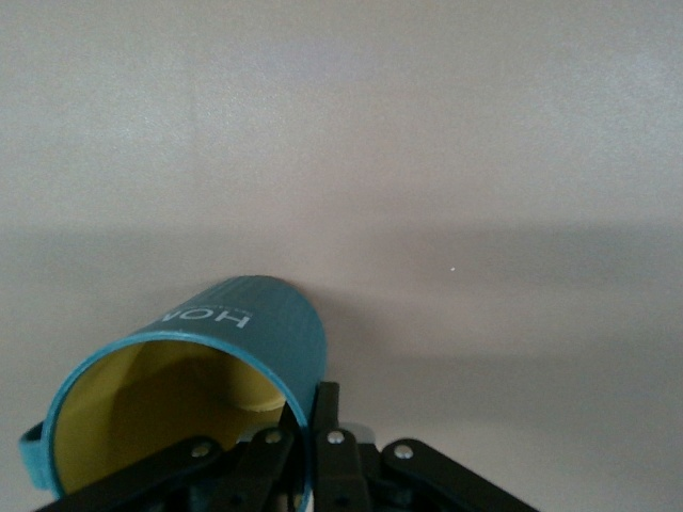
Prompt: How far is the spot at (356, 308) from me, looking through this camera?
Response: 8.3 in

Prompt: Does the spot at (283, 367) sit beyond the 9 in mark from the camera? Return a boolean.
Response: false

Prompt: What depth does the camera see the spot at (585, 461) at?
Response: 8.6 in

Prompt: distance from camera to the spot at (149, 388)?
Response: 6.6 in

